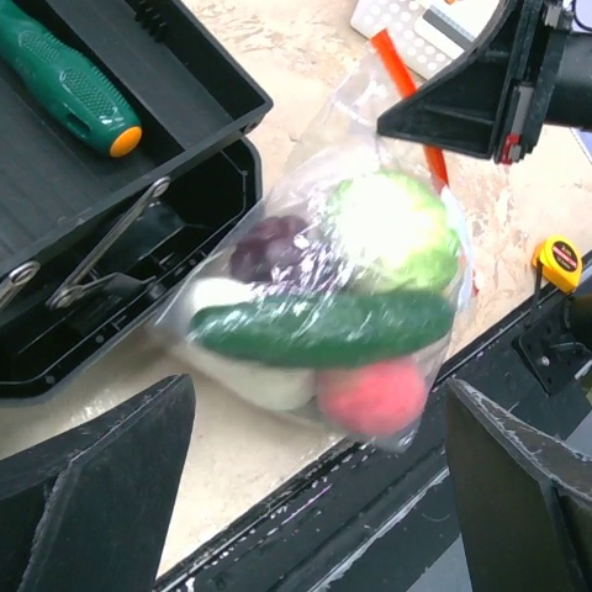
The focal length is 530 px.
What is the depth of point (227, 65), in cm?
25.7
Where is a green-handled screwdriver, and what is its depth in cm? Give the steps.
Pixel: (73, 89)
Endpoints: (30, 89), (71, 48)
Size in the image = √((71 − 30)² + (89 − 48)²) = 58 px
Actual size ≈ 2.3 cm
Distance from the camera = focal length × actual size / size in the image = 530 × 2.3 / 58 = 21.0 cm
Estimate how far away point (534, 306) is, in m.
0.59
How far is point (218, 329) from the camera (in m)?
0.29
